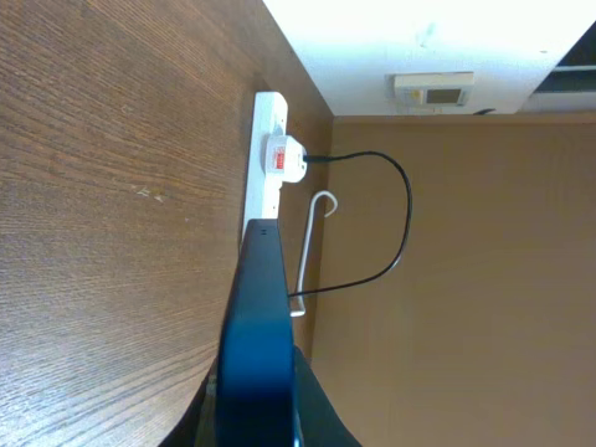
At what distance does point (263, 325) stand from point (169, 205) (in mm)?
258

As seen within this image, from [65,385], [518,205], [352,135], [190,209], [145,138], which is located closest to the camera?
[65,385]

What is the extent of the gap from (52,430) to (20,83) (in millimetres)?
193

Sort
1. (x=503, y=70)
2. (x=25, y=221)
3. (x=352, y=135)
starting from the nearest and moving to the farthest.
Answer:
(x=25, y=221)
(x=503, y=70)
(x=352, y=135)

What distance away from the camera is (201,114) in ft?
1.167

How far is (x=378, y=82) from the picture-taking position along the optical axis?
705 millimetres

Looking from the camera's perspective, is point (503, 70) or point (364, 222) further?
point (364, 222)

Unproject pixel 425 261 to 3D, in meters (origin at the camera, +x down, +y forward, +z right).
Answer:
(0.078, 0.849, 0.258)

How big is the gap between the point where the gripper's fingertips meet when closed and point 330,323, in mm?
818

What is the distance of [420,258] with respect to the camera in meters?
0.852

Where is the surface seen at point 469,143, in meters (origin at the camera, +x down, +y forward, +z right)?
(-0.163, 0.847, 0.347)

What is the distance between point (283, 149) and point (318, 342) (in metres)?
0.567

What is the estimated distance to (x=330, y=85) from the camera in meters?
0.729

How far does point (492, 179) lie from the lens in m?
0.830

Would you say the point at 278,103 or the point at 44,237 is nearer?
the point at 44,237

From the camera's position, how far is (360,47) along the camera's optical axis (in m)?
0.578

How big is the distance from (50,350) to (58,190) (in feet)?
0.299

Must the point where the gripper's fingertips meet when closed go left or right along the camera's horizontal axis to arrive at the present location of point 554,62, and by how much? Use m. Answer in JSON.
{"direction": "right", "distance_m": 0.370}

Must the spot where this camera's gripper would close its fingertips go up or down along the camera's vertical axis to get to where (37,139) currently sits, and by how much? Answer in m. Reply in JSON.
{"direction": "up", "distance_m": 0.078}

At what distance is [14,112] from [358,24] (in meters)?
0.442

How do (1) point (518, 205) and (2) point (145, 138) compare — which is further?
(1) point (518, 205)

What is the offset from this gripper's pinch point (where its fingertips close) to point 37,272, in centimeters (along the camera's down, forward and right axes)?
(-0.7, 11.0, -13.1)

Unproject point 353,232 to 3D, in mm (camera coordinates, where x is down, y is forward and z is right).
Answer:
(20, 896, 118)

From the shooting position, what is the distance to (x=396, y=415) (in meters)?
0.839

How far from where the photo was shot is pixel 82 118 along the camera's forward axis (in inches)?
8.92

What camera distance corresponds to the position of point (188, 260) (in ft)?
1.163

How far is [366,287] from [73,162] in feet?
2.389
